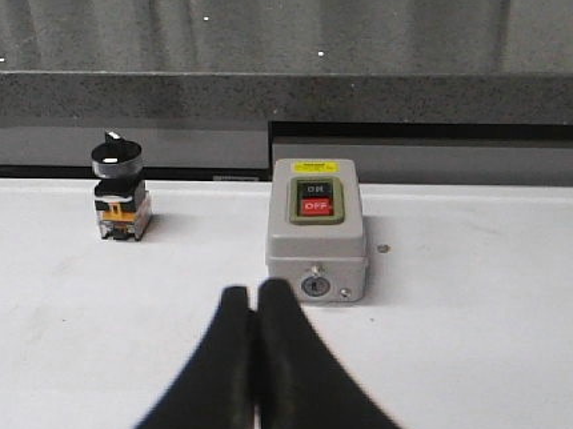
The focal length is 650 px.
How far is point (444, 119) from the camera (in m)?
0.49
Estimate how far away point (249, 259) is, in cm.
44.1
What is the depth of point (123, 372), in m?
0.35
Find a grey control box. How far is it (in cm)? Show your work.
Location: (315, 235)
Endpoints: (268, 230), (363, 230)
Size in pixels = 363 - 268 = 95 px
True size ≈ 5.5 cm
Depth = focal length * true size / size in pixels = 650 * 5.5 / 95 = 37.6 cm
